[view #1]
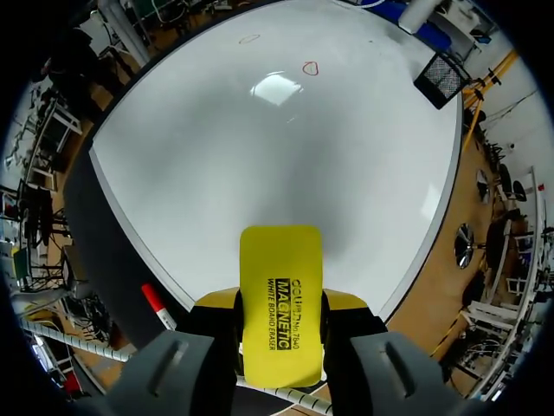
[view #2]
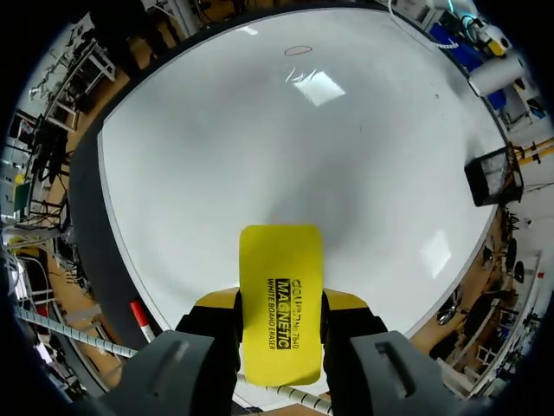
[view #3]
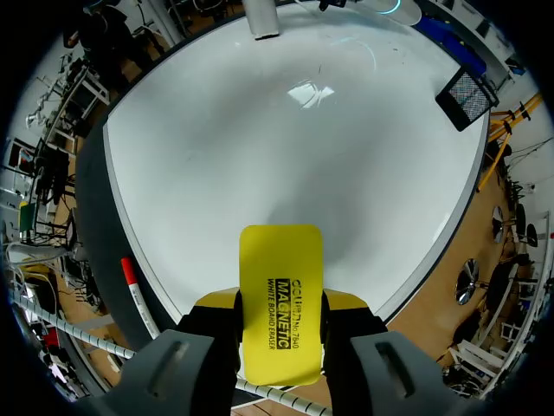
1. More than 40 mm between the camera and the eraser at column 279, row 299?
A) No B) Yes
B
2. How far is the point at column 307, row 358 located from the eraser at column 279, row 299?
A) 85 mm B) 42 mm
B
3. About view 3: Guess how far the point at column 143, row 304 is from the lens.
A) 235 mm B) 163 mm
B
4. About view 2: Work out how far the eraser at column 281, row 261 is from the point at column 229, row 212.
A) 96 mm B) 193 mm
A
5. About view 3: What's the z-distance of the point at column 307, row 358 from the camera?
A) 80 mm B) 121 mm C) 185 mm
A
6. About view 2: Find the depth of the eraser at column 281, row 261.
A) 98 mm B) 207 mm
A
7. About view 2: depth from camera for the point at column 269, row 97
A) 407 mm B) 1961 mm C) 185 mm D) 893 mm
C
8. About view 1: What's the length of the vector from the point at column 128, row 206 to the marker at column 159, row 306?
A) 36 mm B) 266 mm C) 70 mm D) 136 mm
D
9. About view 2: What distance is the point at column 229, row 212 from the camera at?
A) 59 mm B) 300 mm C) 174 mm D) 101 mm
C
